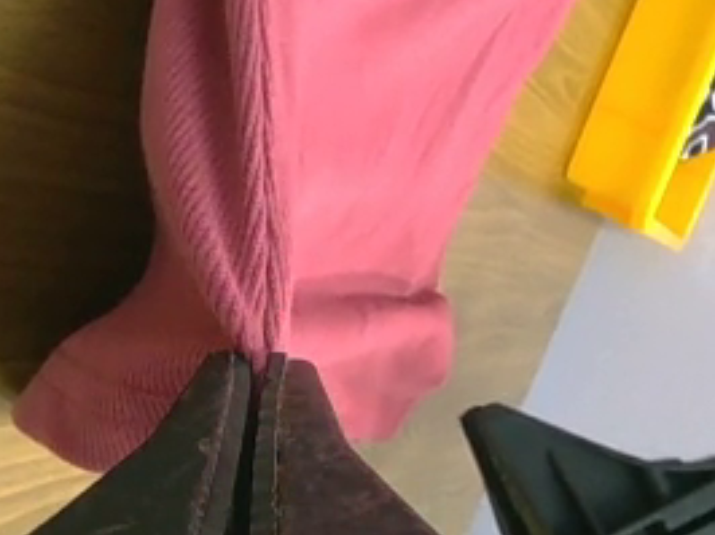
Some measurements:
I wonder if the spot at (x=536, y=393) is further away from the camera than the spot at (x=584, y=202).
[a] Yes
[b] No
a
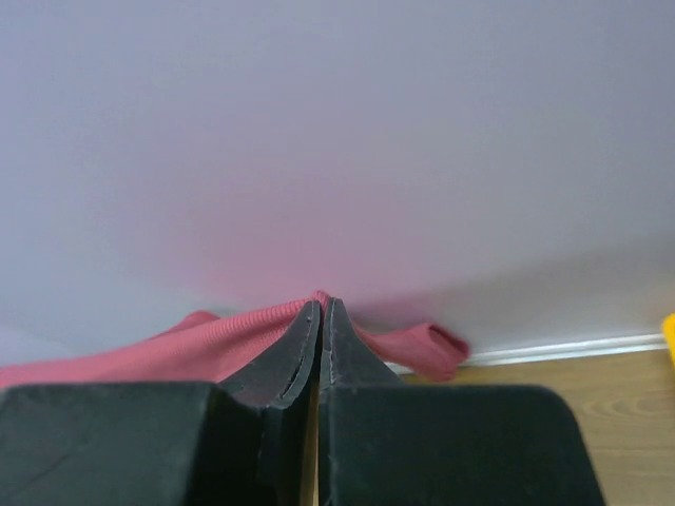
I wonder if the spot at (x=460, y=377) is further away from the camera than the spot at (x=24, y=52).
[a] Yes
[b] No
a
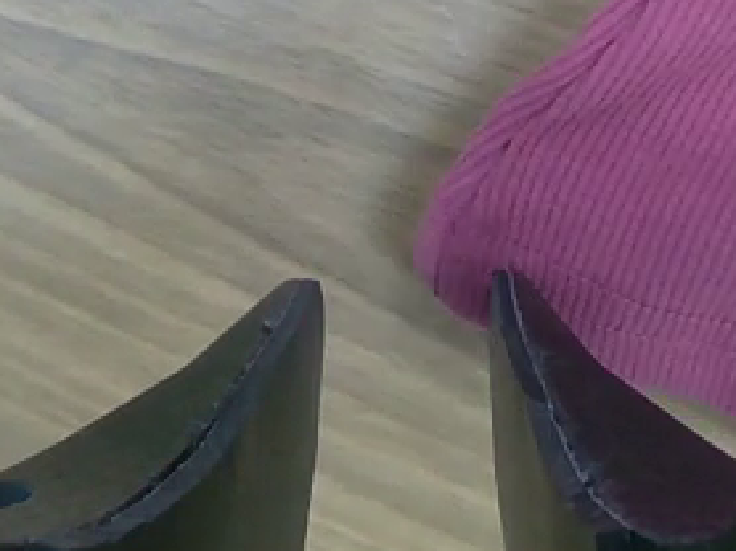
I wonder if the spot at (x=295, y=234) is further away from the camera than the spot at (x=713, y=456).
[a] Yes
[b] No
a
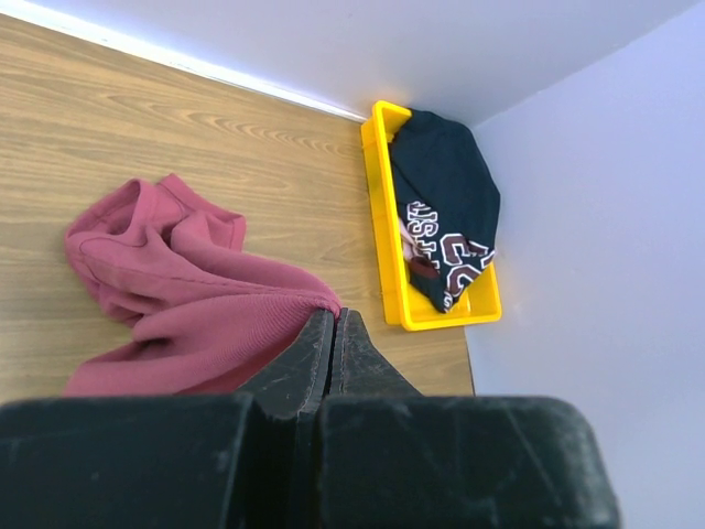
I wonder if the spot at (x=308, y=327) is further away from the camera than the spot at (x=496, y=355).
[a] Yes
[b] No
b
